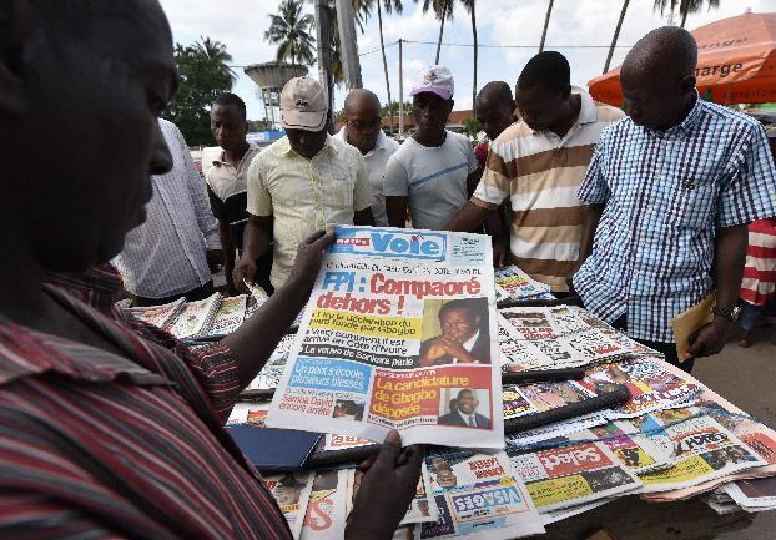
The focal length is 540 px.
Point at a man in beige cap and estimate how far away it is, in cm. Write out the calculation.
Position in the image: (301, 182)
Edge pixels: (273, 284), (323, 90)
Apparent size = √((323 − 273)² + (284 − 90)²) = 200 px
Physical size ≈ 80.6 cm
Depth = focal length × physical size / apparent size = 540 × 80.6 / 200 = 217.6 cm
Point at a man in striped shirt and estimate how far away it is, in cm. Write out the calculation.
Position in the image: (542, 171)
Edge pixels: (529, 273), (559, 54)
Apparent size = √((559 − 529)² + (273 − 54)²) = 221 px
Physical size ≈ 83.8 cm
Depth = focal length × physical size / apparent size = 540 × 83.8 / 221 = 204.8 cm
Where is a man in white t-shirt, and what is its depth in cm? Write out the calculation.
Position in the image: (431, 160)
Edge pixels: (423, 227), (441, 66)
Apparent size = √((441 − 423)² + (227 − 66)²) = 162 px
Physical size ≈ 73.8 cm
Depth = focal length × physical size / apparent size = 540 × 73.8 / 162 = 246.0 cm
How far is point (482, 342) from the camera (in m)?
1.13
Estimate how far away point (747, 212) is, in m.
1.56
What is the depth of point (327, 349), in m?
1.14
